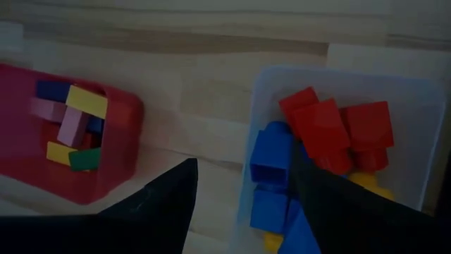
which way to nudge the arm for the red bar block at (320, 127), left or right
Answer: Looks like right.
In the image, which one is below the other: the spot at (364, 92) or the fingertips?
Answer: In the image, the fingertips are below the spot at (364, 92).
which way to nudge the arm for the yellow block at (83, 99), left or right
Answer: Looks like left.
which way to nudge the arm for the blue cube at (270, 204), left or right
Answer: Looks like right.
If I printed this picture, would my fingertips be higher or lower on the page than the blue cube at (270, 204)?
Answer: The fingertips are higher in the picture.
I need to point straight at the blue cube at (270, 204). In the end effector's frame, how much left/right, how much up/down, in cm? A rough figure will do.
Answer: It's 3 cm to the right and 8 cm down.
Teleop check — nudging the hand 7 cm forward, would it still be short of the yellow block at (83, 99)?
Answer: yes
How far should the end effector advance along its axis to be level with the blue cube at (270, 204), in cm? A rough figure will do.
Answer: I'd say 8 cm.
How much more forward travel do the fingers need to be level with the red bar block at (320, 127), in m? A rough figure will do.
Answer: 0.07 m along the approach axis.
